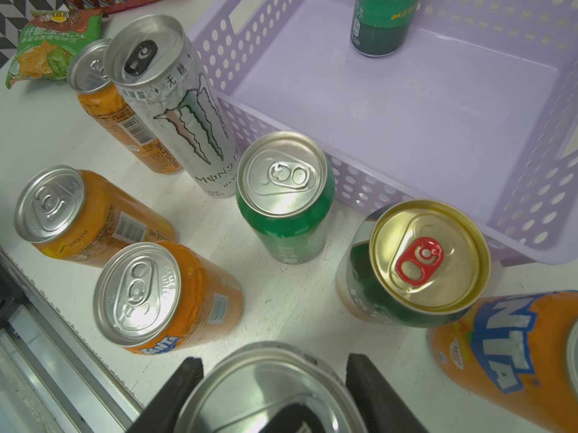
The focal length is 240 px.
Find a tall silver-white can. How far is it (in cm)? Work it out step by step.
Location: (180, 112)
Edges: (150, 128), (211, 90)
Size in the image = √((211 - 150)² + (128 - 90)²) = 72 px
Actual size ≈ 4.9 cm
Distance = focal length · actual size / size in the image = 240 · 4.9 / 72 = 16.3 cm
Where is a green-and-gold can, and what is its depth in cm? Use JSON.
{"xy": [420, 262], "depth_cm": 11.8}
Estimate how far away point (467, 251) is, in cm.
11.6
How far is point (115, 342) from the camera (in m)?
0.127
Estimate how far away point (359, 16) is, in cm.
26.4
